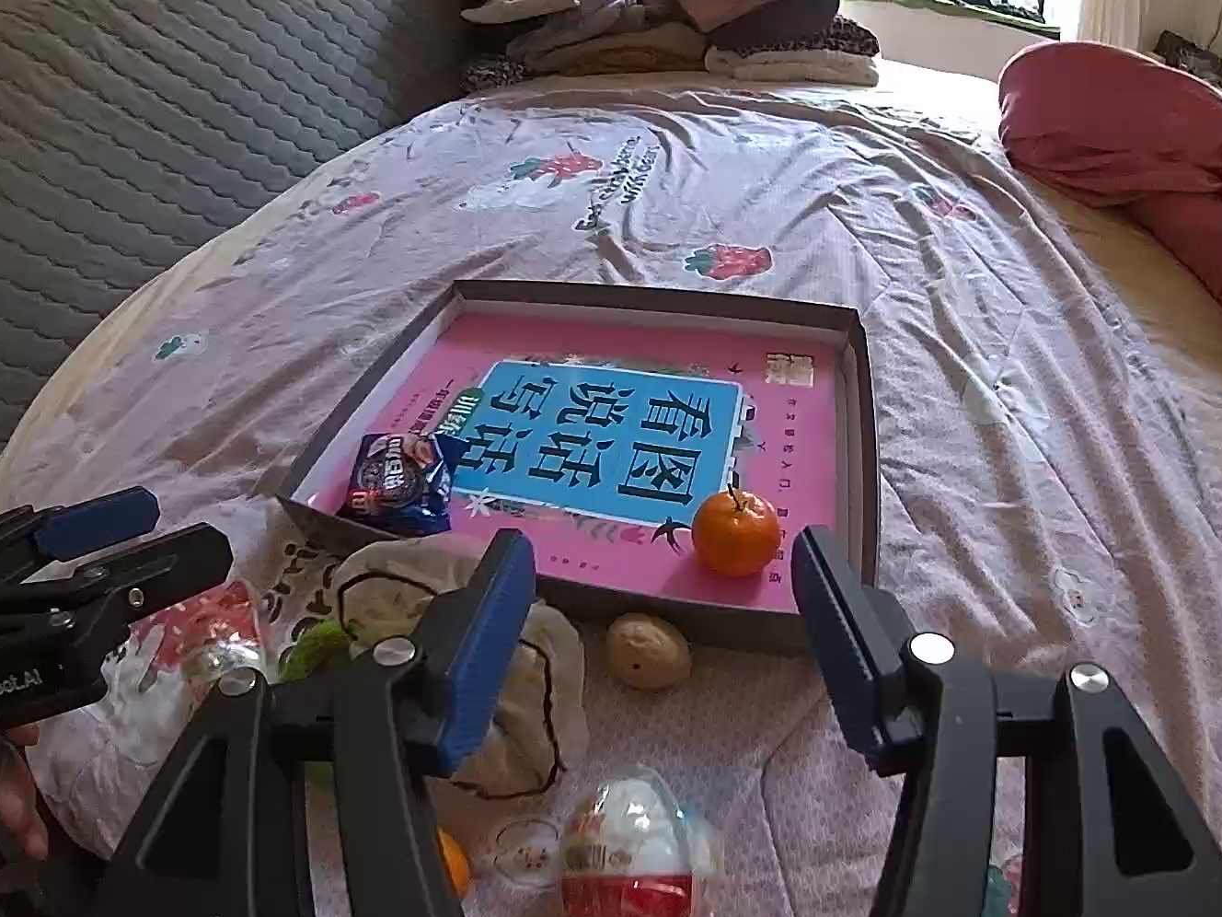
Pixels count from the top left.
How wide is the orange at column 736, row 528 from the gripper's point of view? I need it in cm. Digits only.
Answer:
3.8
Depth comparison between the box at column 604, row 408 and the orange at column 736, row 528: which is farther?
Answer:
box
